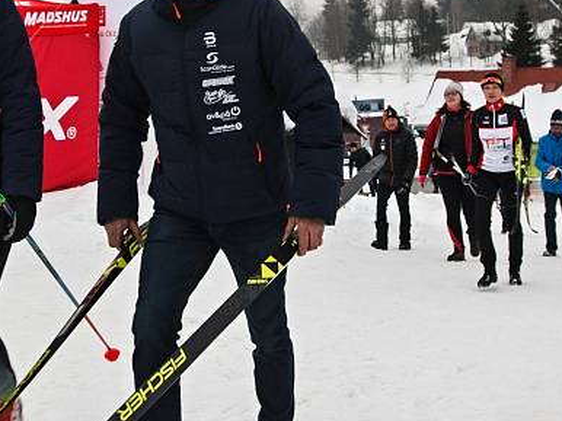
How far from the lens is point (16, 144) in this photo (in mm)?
2926

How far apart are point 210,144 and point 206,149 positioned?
20mm

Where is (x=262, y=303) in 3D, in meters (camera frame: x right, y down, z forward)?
(-0.06, 0.30, 3.05)

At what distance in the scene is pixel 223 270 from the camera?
822 centimetres

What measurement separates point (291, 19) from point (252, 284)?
2.78 ft

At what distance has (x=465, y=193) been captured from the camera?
386 inches

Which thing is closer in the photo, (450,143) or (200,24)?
(200,24)

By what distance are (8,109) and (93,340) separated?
2.81m

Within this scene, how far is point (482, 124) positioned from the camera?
27.5ft

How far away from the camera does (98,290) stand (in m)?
3.24

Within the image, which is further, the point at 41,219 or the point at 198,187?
the point at 41,219

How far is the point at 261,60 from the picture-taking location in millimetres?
2884

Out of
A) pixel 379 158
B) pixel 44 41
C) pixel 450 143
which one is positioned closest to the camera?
pixel 379 158

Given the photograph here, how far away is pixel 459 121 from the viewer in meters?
9.51

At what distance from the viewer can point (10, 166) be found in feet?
9.57

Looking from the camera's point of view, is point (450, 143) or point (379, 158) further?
point (450, 143)

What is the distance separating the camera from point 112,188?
313 centimetres

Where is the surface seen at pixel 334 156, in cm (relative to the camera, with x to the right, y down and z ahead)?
(17, -17, 291)

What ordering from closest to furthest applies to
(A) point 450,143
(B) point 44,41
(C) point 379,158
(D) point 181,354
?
(D) point 181,354
(C) point 379,158
(A) point 450,143
(B) point 44,41

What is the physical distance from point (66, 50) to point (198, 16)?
32.1 ft

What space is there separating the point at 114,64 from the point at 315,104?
2.32 feet

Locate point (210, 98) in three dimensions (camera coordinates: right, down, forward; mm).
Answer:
(-219, -348, 2856)

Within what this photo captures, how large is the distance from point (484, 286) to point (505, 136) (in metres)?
1.38
